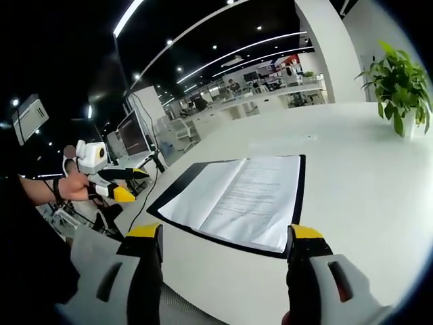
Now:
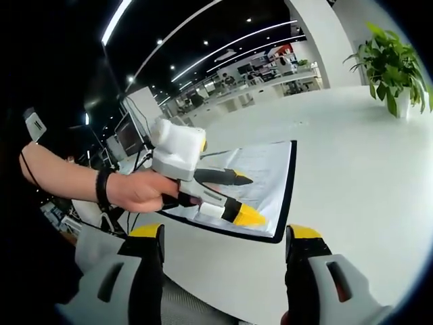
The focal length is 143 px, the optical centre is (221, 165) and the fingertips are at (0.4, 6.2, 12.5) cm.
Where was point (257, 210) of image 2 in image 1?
[268, 225]
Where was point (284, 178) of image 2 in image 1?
[294, 193]
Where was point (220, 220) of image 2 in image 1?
[228, 233]
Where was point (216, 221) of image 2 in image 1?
[224, 234]
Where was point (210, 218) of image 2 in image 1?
[217, 230]
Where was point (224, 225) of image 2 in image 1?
[232, 239]
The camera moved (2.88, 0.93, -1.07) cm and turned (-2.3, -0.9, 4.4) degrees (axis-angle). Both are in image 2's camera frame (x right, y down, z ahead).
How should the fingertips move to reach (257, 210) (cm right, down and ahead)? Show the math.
Match in image 1: (268, 225)
Lens distortion: too large to triangulate
Depth by eye ≈ 24.4 cm
Right of the camera ≈ 6.5 cm
Down from the camera ≈ 8.1 cm
From the fingertips = (right, down, depth) - fingertips = (6.5, 8.1, 24.4) - (0.4, 6.2, 12.5) = (6.1, 1.9, 11.9) cm
If I closed now, would that point be between the fingertips? no
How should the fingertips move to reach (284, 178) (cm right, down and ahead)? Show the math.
Match in image 1: (294, 193)
Lens distortion: too large to triangulate
Depth by eye ≈ 28.6 cm
Right of the camera ≈ 13.5 cm
Down from the camera ≈ 2.7 cm
From the fingertips = (right, down, depth) - fingertips = (13.5, 2.7, 28.6) - (0.4, 6.2, 12.5) = (13.1, -3.5, 16.1) cm
If I closed now, would that point be between the fingertips? no
